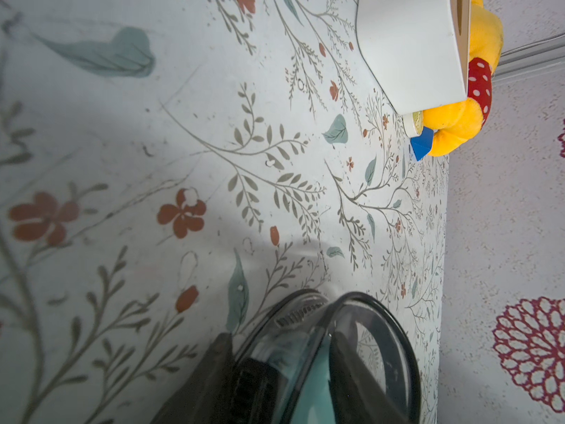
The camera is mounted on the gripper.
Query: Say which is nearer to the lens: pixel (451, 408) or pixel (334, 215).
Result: pixel (334, 215)
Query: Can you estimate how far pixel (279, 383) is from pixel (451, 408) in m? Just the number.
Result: 0.609
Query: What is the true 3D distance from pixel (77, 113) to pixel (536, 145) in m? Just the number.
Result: 0.704
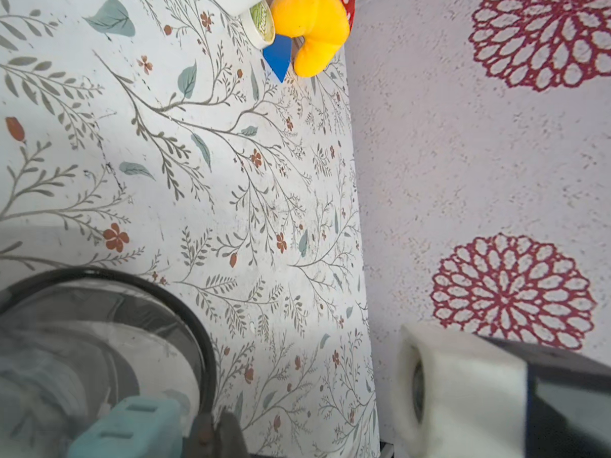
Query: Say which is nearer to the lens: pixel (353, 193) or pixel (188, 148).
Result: pixel (188, 148)
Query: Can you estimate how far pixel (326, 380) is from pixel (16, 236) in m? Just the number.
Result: 0.329
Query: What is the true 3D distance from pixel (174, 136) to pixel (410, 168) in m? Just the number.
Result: 0.489
